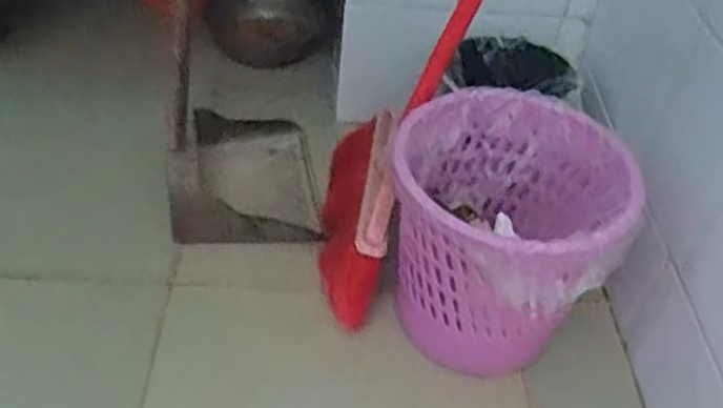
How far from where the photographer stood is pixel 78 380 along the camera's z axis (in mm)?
808

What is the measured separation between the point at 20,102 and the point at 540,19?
743 millimetres

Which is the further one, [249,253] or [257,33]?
[257,33]

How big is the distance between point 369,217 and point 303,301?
0.130m

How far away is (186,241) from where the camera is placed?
89.4 centimetres

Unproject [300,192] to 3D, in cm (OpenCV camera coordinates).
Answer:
(-8.6, -1.6, 102.6)

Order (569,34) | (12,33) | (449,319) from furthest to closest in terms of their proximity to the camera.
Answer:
(12,33) > (569,34) > (449,319)

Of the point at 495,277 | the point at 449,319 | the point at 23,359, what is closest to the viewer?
the point at 495,277

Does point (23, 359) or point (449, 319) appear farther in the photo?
point (23, 359)

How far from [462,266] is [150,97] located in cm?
50.0

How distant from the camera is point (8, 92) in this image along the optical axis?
106.8cm

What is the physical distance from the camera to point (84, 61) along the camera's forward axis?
1.068 m

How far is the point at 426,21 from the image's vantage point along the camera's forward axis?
1.018 metres

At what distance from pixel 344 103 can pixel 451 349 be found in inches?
18.22

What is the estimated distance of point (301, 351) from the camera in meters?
0.819

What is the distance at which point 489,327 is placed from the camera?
2.367 ft

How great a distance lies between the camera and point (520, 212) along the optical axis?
0.864 meters

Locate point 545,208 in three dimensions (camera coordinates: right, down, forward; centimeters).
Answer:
(21.2, 0.5, 83.9)

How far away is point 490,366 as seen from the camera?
2.530 feet

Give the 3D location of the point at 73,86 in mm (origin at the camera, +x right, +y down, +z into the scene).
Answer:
(-410, -167, 1038)

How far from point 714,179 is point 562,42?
396 mm

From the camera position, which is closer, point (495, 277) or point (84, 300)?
point (495, 277)

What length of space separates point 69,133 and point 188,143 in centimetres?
19.2
